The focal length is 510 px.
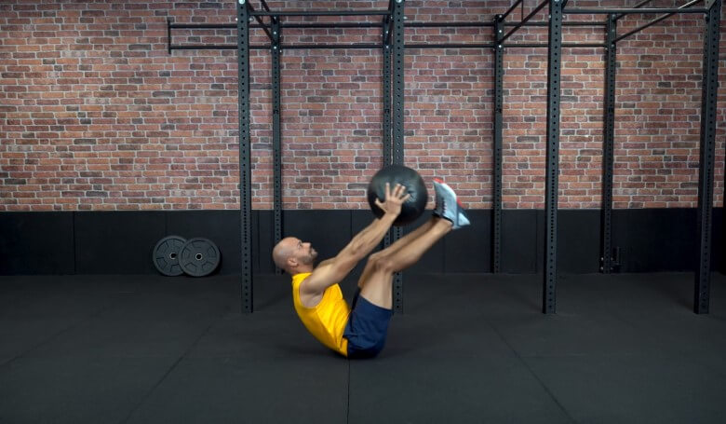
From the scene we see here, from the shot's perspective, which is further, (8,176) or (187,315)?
(8,176)

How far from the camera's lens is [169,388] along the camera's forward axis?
9.38 ft

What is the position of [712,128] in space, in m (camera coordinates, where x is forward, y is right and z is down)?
(4.18, 2.85, -0.68)

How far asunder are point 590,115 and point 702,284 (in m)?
2.38

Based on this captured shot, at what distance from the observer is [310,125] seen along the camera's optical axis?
5902mm

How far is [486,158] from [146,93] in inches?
157

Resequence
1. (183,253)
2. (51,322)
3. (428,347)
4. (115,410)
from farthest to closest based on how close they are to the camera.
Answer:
(183,253)
(51,322)
(428,347)
(115,410)

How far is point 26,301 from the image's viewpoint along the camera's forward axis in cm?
484

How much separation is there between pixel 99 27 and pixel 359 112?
3.12 m

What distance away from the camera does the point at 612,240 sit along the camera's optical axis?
19.4ft

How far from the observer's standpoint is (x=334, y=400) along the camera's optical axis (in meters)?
2.68

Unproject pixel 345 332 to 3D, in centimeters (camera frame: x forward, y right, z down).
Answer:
(312, -10, 73)

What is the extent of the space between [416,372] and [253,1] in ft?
15.1

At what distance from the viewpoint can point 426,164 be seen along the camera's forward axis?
5.93 metres

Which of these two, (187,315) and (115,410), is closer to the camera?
(115,410)

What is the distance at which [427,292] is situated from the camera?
512 cm

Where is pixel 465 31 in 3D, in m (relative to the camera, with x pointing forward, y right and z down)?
(5.82, 1.17, -2.05)

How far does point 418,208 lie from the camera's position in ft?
9.58

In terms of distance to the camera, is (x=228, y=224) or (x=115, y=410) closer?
(x=115, y=410)

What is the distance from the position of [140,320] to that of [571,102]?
5.03 meters

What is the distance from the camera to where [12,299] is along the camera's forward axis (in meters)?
4.91

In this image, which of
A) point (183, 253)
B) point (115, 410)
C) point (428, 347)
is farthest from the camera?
point (183, 253)

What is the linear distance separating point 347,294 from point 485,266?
1.85 meters
